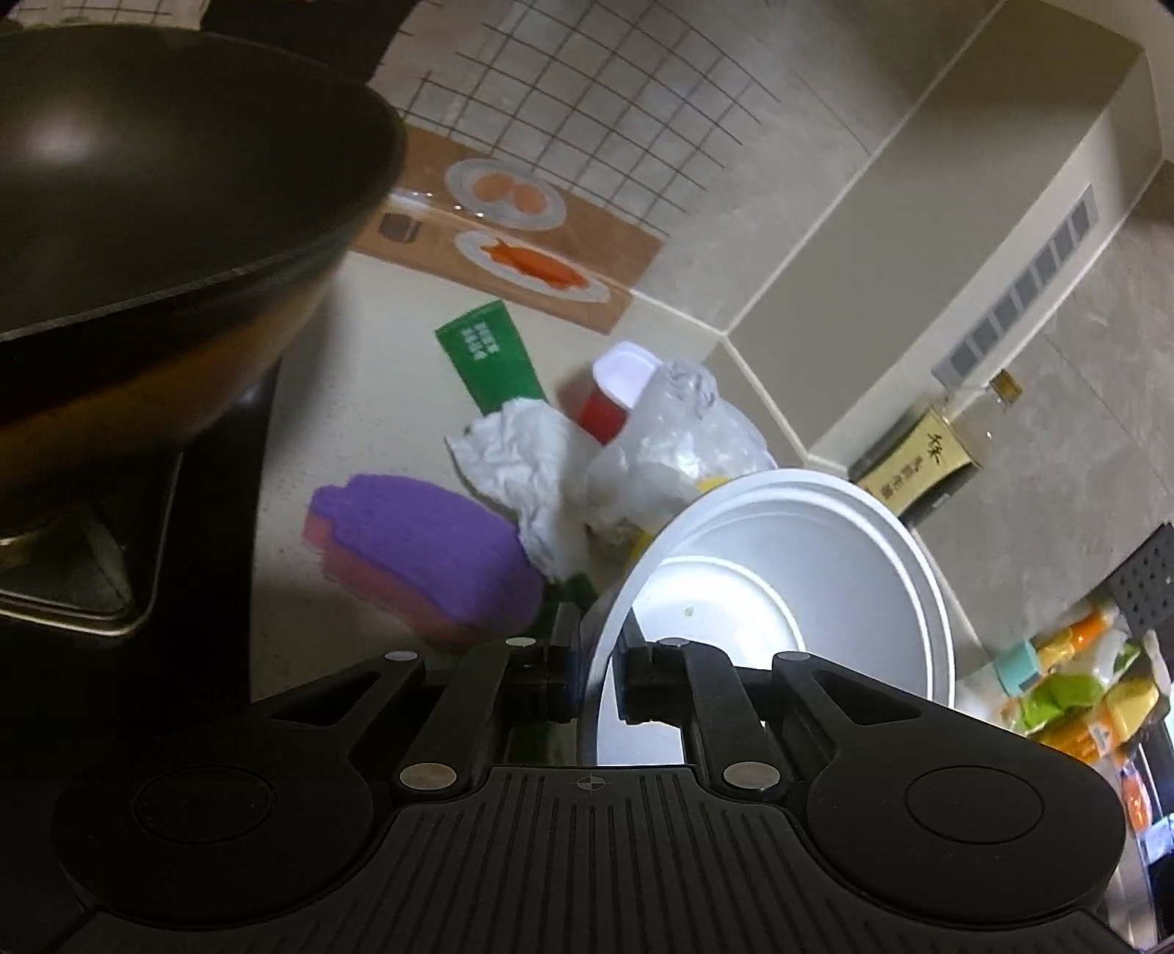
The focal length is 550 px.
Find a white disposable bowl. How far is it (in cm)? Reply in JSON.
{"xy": [771, 573], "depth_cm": 19.9}
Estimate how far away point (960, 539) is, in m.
0.543
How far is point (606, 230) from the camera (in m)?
0.487
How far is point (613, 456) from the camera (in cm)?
26.2
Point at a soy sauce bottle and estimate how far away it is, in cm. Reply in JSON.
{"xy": [924, 456], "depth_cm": 48.3}
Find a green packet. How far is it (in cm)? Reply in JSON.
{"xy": [487, 360], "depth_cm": 37.5}
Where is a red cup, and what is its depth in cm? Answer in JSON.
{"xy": [608, 396], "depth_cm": 37.2}
